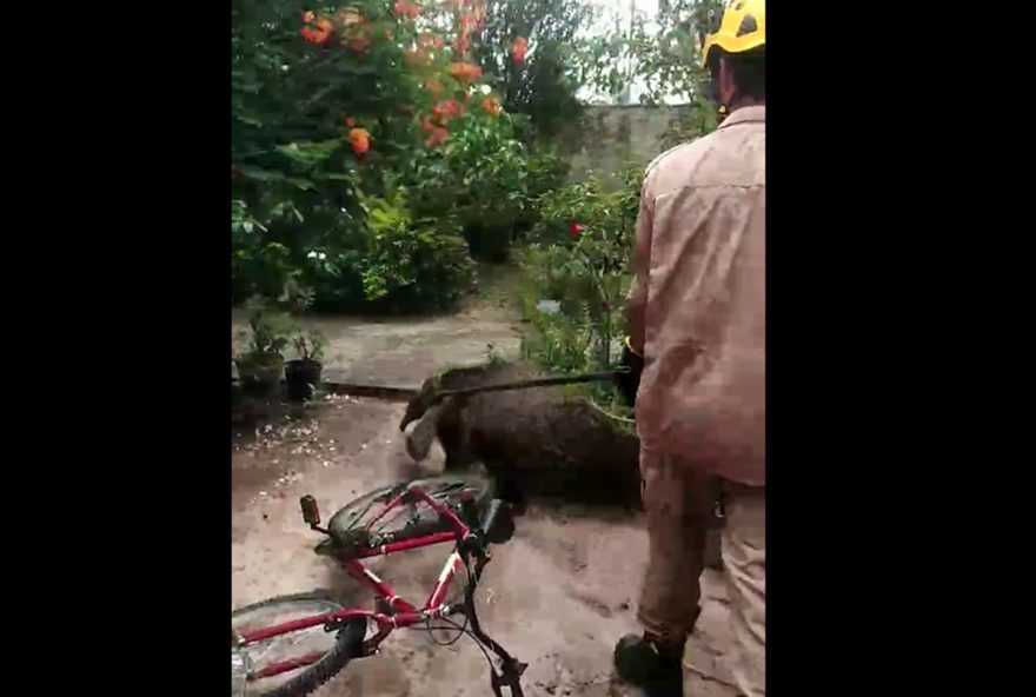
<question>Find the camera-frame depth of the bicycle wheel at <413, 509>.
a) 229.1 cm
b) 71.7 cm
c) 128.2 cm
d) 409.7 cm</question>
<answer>d) 409.7 cm</answer>
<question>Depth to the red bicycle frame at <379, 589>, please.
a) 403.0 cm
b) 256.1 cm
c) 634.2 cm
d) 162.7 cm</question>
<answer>a) 403.0 cm</answer>
